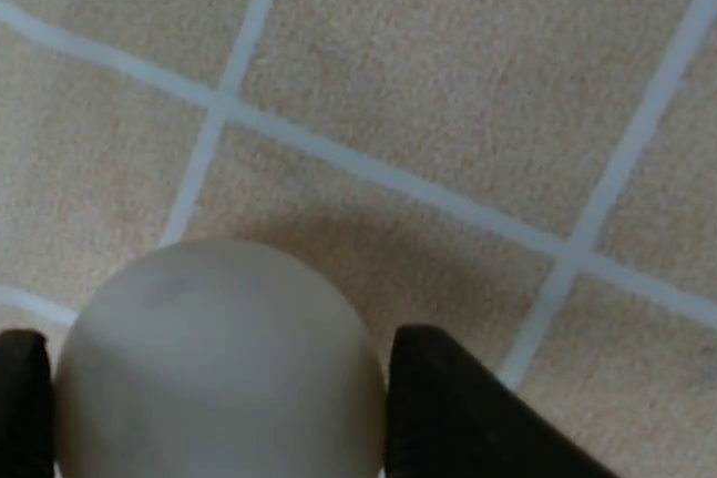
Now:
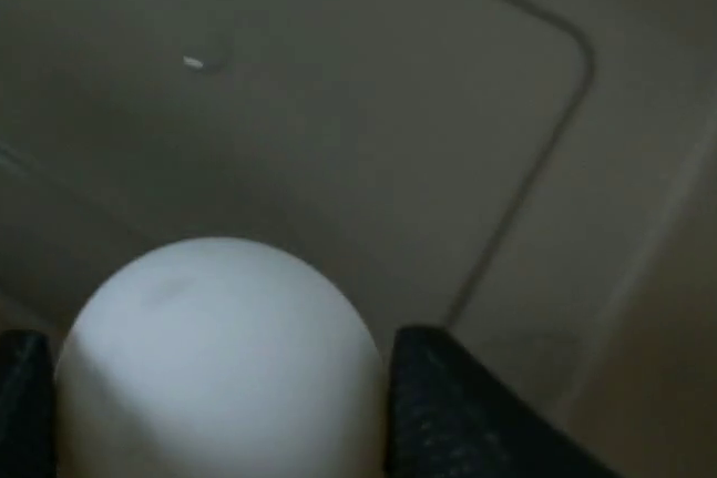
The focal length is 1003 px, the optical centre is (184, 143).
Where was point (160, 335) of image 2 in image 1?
moved
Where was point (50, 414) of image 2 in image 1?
on the gripper
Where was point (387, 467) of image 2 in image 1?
on the gripper
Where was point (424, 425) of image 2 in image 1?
on the gripper
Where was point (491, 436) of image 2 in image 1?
on the gripper
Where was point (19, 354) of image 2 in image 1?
on the gripper
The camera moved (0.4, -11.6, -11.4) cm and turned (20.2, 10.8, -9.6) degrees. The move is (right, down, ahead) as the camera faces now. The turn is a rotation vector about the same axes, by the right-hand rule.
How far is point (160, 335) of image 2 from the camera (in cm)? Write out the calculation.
In image 1: it moved, so can't triangulate
Depth by eye ~ 10.9 cm
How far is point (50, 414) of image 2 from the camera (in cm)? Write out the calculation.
In image 1: it moves with the camera, so can't triangulate
Depth by eye ~ 11.2 cm
